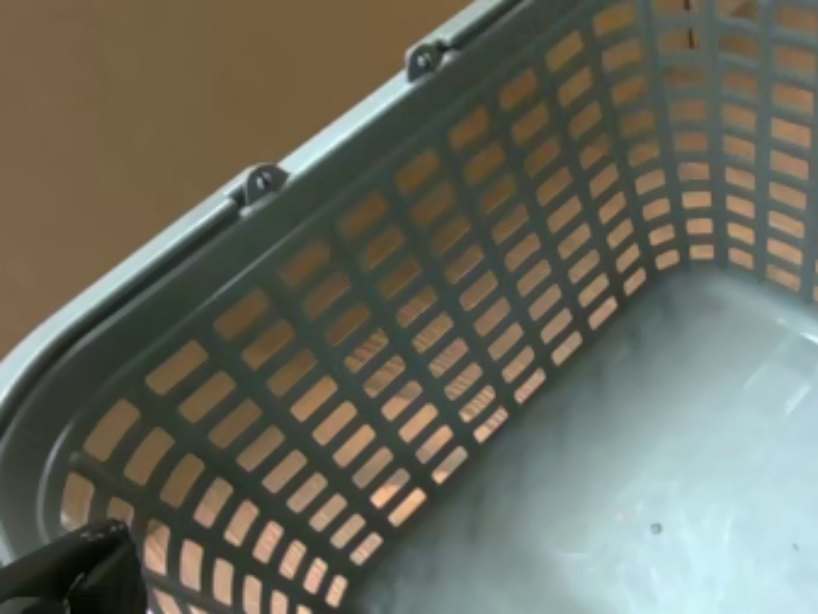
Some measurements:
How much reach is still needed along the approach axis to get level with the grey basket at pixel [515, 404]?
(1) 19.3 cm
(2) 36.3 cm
2
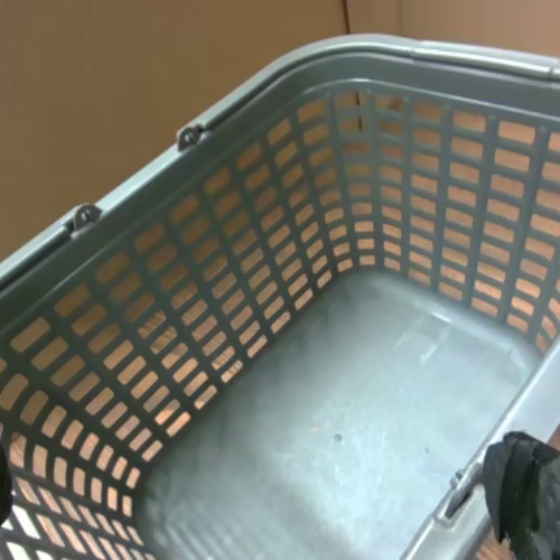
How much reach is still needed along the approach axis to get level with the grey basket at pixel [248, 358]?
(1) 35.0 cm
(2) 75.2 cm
1
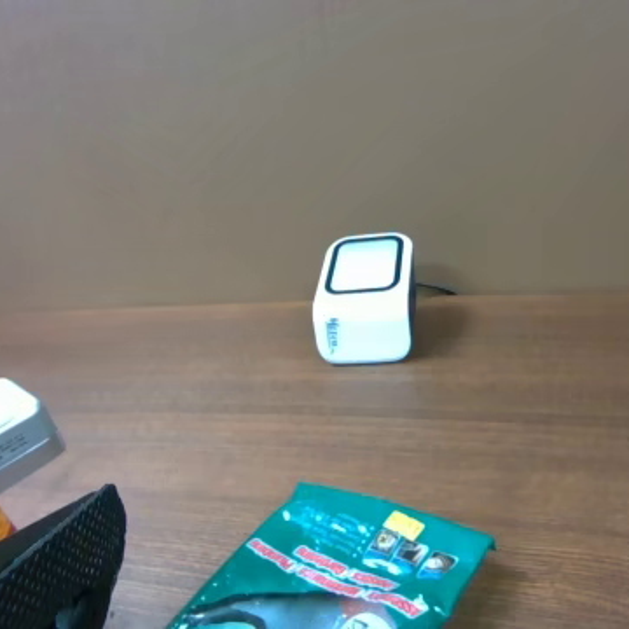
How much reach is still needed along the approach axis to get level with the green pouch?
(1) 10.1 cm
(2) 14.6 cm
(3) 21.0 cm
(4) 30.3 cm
2
